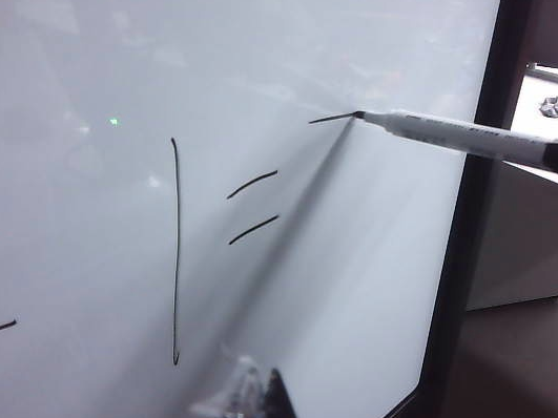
* **viewer distance to pixel (507, 87):** 0.361m
* **pixel (507, 87) distance from pixel (411, 402):** 0.387m
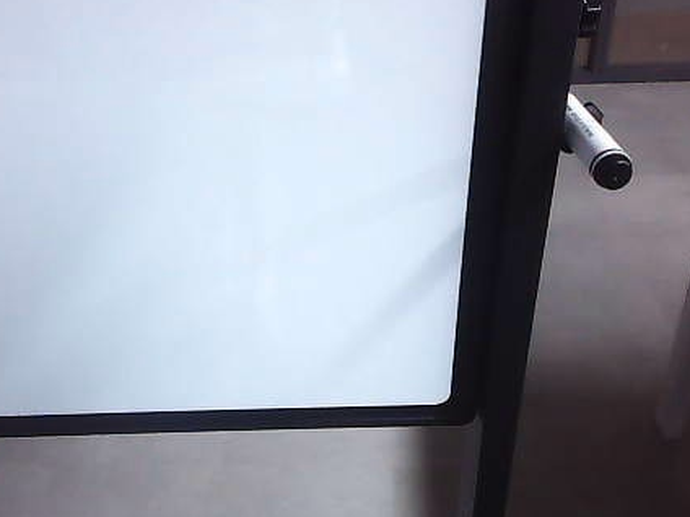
* **viewer distance to pixel (10, 501):** 1.297m
* **pixel (422, 82) distance from pixel (389, 212):** 0.068m
